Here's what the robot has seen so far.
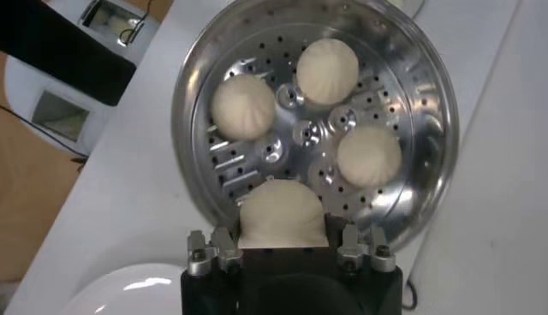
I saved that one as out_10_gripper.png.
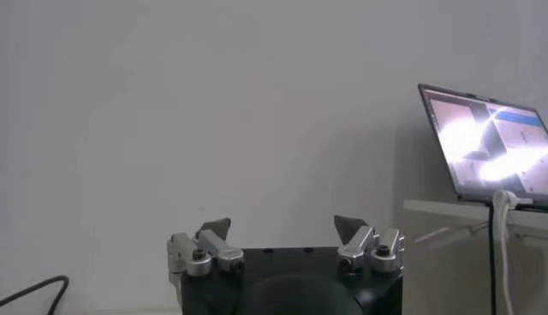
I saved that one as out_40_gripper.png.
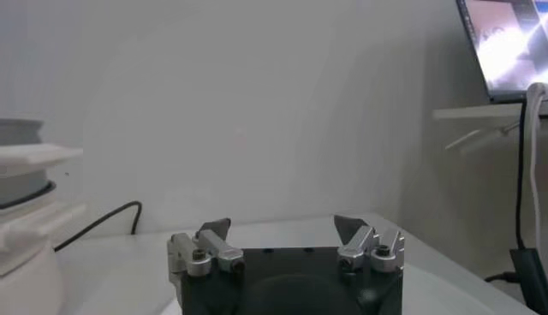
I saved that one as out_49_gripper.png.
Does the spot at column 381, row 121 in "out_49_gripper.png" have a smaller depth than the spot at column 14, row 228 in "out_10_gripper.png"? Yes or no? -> Yes
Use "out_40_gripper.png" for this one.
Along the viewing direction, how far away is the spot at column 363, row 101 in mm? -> 617 millimetres
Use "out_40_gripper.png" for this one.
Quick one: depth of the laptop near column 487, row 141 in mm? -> 588 millimetres
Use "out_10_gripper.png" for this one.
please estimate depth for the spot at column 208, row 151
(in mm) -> 341 millimetres
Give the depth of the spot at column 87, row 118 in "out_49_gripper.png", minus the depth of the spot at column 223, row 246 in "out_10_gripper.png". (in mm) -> 352 millimetres
